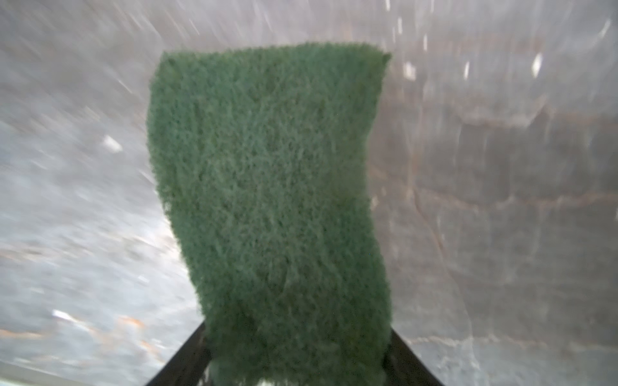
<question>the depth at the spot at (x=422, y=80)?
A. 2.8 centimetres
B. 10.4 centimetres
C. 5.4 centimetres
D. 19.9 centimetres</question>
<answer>B. 10.4 centimetres</answer>
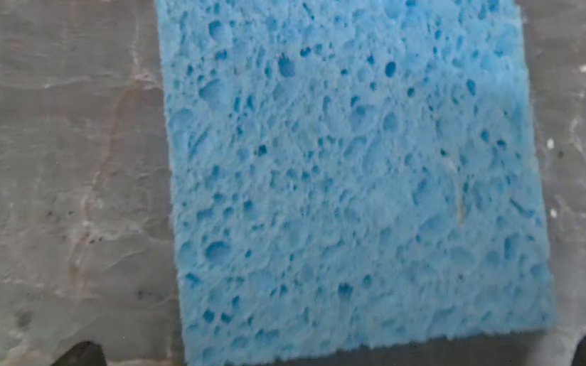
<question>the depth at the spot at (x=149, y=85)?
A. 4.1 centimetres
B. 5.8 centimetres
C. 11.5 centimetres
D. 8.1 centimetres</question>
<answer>C. 11.5 centimetres</answer>
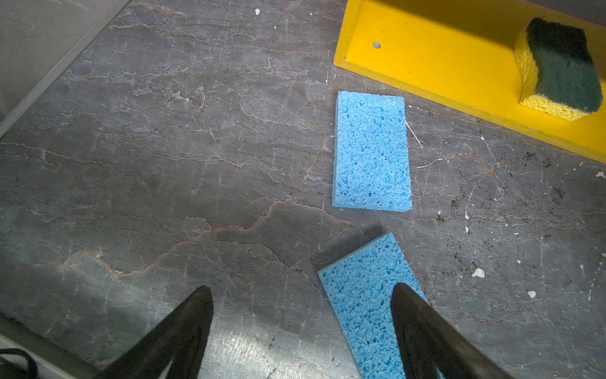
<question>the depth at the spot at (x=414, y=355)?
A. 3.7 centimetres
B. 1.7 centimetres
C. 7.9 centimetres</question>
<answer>C. 7.9 centimetres</answer>
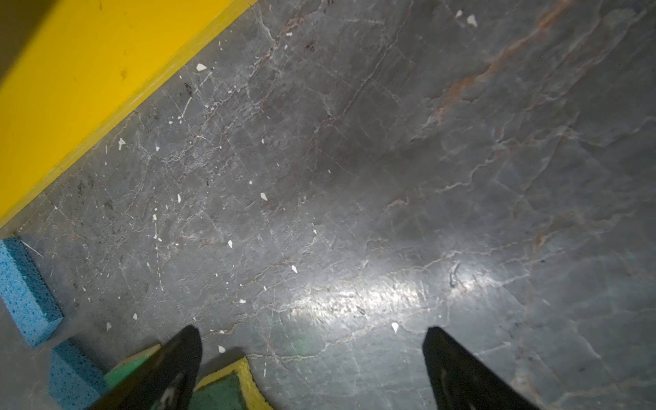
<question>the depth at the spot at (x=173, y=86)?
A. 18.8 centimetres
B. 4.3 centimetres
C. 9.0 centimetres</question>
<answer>A. 18.8 centimetres</answer>
